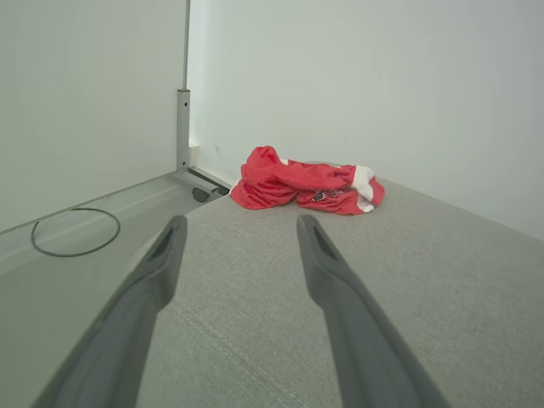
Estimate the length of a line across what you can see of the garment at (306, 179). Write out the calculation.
Actual span ≈ 21.3 cm
Opposite edges: (242, 176), (380, 184)
Span in pixels = √((380 - 242)² + (184 - 176)²) = 138 px
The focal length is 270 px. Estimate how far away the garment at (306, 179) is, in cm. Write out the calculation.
Distance = focal length · actual span / span in pixels = 270 · 21.3 / 138 = 41.7 cm
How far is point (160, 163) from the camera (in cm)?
94.1
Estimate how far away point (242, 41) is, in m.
0.811
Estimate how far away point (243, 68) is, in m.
0.841
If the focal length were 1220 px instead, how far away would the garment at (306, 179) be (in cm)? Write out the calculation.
Distance = focal length · actual span / span in pixels = 1220 · 21.3 / 138 = 188.3 cm
